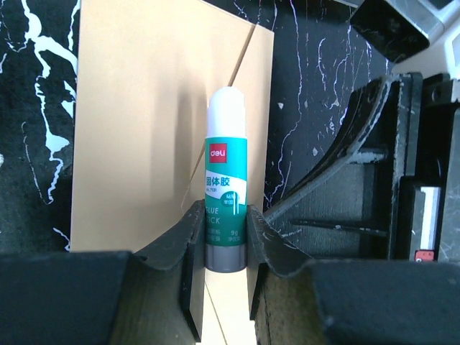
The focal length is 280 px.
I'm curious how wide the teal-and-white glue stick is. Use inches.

Edge to edge, the teal-and-white glue stick spans 0.7 inches.

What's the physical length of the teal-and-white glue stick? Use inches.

The true length of the teal-and-white glue stick, not its pixel size, is 3.2 inches.

